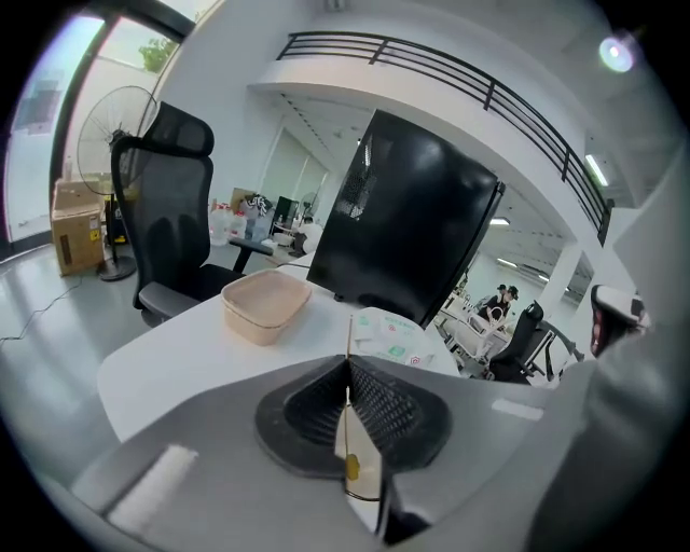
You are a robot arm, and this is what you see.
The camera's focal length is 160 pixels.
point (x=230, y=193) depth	233 cm
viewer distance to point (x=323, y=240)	39 cm
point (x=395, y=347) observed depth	29 cm
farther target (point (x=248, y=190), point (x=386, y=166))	point (x=248, y=190)
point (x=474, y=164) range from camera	27 cm
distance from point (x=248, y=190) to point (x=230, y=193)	43 cm
